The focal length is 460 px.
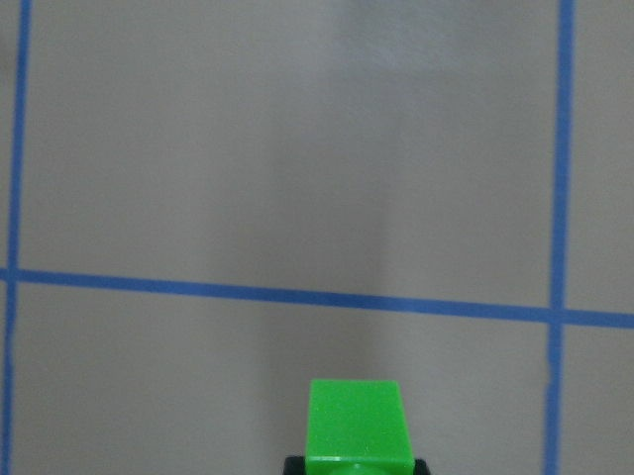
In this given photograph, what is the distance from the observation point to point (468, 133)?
31.2 centimetres

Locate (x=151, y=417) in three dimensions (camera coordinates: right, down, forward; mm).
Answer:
(-125, 135, 341)

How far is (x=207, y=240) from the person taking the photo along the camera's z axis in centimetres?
33.7

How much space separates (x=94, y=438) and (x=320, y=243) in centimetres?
22.8

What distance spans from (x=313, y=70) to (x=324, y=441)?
26.2 cm

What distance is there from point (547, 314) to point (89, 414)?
339 millimetres

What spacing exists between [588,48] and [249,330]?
11.81 inches

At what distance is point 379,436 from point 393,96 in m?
0.244

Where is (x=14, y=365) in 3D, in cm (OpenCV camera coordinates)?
(-23.8, 10.2, 35.7)

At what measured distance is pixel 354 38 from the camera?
1.058 feet

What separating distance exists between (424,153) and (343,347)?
0.147 metres

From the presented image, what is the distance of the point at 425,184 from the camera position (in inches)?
12.42

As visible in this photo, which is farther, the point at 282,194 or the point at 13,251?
the point at 13,251

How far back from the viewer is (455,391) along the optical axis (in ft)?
1.022

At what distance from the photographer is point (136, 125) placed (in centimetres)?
34.5

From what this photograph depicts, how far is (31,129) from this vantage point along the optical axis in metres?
0.357

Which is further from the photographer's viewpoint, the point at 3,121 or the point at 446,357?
the point at 3,121

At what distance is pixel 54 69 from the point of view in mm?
355

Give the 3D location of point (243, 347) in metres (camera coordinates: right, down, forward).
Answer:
(-0.054, 0.081, 0.332)

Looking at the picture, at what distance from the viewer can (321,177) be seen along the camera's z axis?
32.6 centimetres

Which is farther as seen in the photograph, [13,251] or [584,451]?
[13,251]
